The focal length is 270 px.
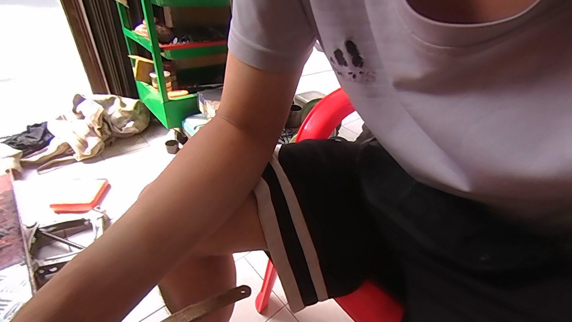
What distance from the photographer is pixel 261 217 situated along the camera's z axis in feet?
1.08

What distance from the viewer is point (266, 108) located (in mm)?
300

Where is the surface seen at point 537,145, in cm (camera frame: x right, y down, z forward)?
(13.9, -0.9, 14.9)

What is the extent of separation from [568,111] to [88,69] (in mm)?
1671

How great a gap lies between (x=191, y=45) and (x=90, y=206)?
0.73 metres

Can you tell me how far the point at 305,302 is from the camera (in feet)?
1.27

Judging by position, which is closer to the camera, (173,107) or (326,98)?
(326,98)

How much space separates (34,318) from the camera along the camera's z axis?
162 millimetres

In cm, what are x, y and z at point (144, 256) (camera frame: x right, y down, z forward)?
(-11.5, 7.8, 22.0)

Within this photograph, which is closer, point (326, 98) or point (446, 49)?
point (446, 49)

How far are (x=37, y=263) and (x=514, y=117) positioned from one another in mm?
971

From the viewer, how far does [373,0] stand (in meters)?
0.18

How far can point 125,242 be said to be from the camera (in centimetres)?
21.2

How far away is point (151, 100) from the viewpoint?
129.3cm

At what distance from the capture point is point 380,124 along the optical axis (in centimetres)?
23.1

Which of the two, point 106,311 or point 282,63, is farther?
point 282,63

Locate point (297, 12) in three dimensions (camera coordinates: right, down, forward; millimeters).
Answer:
(10, -132, 239)

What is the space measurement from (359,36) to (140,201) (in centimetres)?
23.2

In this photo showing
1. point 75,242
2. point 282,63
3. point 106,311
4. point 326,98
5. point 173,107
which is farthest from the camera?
point 173,107

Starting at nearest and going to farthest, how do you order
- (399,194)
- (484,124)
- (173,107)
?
(484,124), (399,194), (173,107)

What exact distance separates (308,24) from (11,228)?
82.1 cm

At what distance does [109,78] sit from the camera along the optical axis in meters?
1.34

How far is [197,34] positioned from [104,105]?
0.52m
